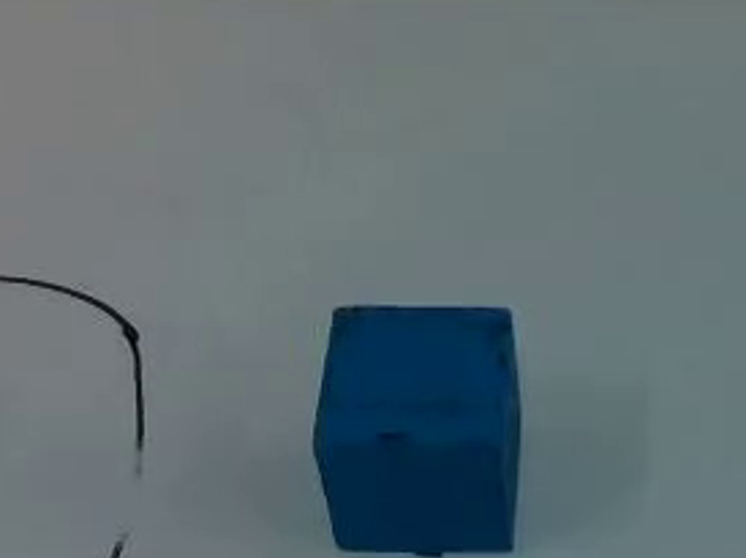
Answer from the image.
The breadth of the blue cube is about 5.3 centimetres.
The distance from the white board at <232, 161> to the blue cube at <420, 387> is 18.6 centimetres.
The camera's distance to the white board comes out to 57.6 centimetres.
